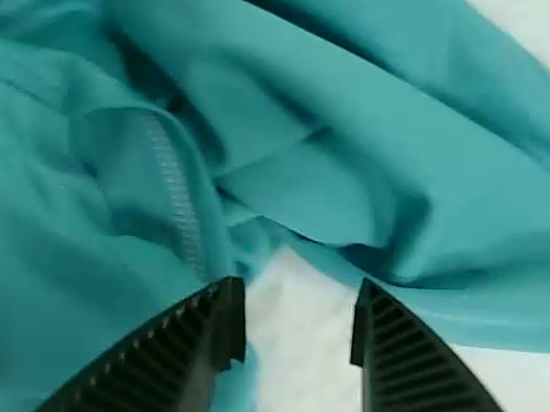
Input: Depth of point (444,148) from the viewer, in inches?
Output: 7.6 inches
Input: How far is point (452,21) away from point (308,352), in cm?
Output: 12.8 centimeters
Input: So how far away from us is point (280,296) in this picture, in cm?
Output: 20.4 centimeters
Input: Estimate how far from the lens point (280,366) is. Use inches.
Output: 8.0 inches
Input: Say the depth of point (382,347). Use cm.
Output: 10.8 centimeters
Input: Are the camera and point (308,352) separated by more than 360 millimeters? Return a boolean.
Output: false
